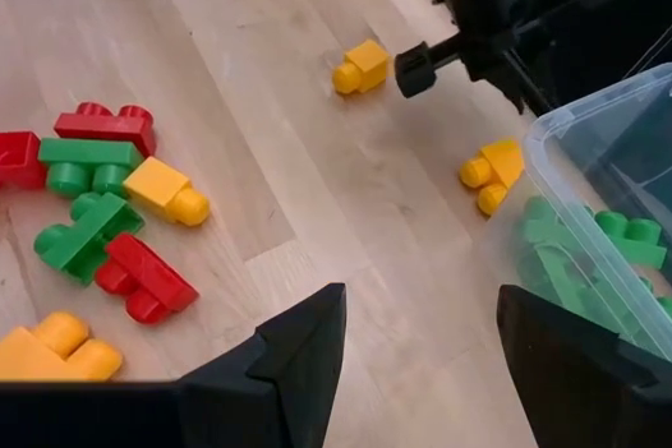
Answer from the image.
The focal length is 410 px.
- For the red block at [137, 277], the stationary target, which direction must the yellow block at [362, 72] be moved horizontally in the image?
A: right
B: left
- B
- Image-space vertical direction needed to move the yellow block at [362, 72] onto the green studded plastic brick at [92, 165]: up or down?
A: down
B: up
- A
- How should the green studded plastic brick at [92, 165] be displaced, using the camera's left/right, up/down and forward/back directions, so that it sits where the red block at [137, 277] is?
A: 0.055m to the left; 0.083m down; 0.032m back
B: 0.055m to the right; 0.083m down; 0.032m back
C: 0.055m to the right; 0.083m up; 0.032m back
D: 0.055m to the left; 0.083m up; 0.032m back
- B
